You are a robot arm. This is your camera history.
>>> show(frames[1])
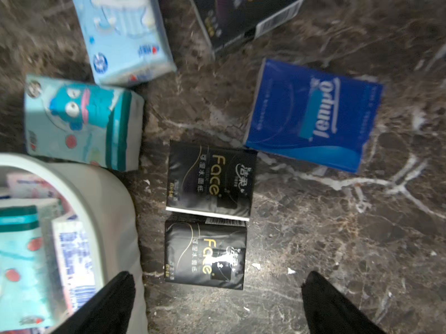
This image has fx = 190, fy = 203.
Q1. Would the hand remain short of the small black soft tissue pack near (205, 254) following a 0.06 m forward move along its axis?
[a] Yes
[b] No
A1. b

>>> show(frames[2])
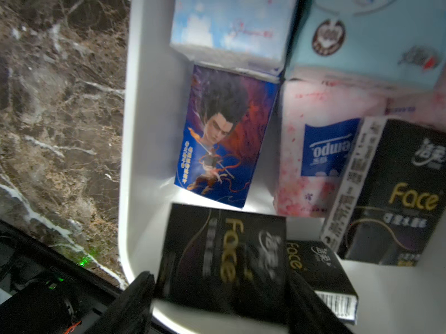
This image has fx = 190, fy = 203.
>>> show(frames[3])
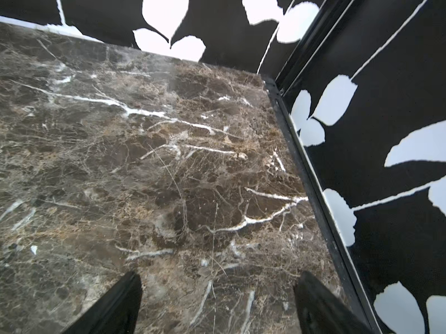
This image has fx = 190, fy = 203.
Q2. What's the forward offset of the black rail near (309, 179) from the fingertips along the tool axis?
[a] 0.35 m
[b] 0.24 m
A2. b

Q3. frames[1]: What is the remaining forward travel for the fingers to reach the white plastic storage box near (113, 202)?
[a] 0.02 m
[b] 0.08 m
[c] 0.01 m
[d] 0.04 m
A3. d

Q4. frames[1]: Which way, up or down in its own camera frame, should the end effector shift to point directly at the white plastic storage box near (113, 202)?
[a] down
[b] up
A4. b

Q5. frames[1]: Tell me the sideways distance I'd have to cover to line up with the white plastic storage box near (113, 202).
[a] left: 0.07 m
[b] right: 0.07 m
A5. a

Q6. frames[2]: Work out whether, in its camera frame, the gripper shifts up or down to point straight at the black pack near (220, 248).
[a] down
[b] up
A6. b

